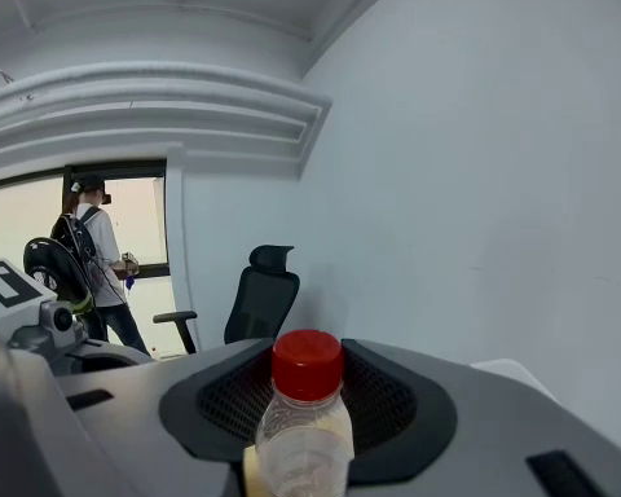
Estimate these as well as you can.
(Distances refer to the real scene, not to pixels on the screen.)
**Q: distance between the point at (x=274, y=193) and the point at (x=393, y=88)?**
That's roughly 3.6 feet.

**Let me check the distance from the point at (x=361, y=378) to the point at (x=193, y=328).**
About 5.3 feet apart.

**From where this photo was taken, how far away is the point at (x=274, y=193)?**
Roughly 5.0 feet from the viewpoint.

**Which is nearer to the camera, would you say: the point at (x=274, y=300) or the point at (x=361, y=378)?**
The point at (x=361, y=378) is nearer the lens.

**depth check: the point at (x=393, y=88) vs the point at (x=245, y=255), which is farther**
The point at (x=245, y=255) lies farther out.

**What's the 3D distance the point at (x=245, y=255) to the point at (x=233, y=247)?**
It comes to 0.4 feet.

